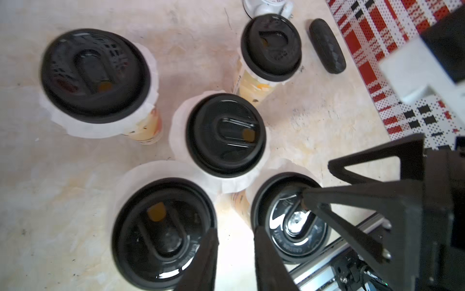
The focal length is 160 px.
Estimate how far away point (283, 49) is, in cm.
21.0
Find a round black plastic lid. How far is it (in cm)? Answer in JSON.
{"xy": [270, 41], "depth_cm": 21.0}
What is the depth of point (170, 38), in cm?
37.8
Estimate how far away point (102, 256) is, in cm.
26.9
